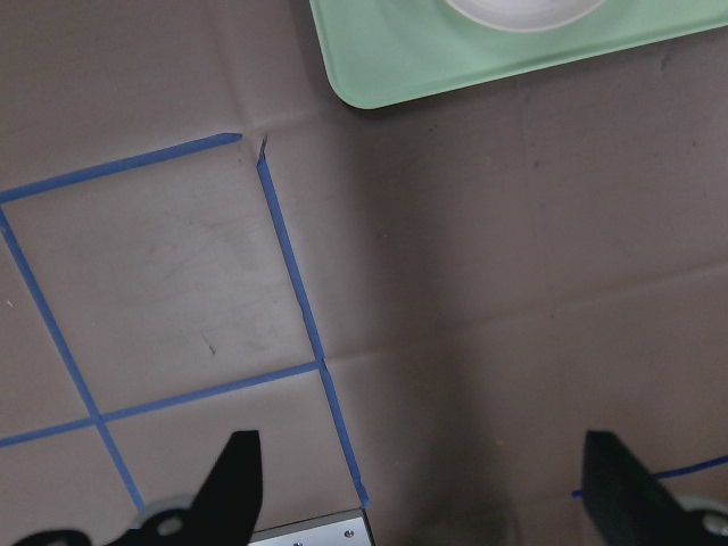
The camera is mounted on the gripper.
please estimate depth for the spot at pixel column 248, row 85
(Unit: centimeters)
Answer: 45.3 cm
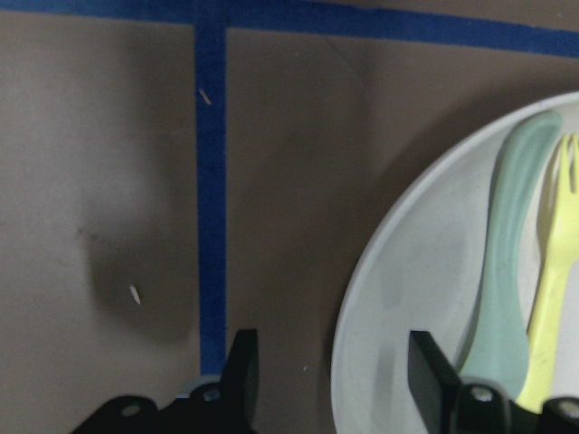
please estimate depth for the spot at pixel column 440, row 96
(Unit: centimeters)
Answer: 17.2 cm
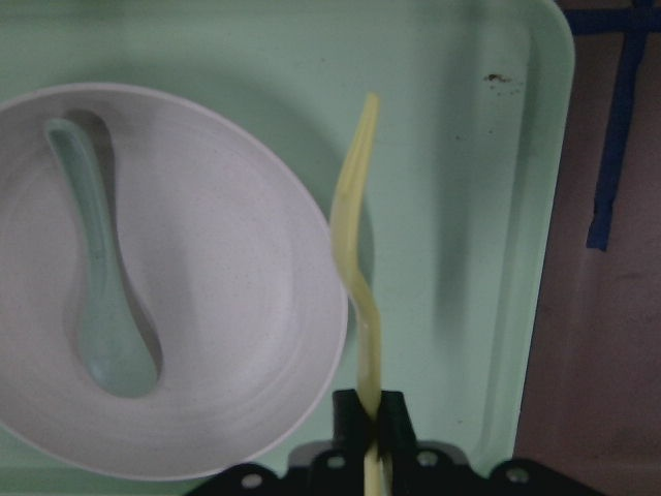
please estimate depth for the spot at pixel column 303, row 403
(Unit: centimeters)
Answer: 24.6 cm
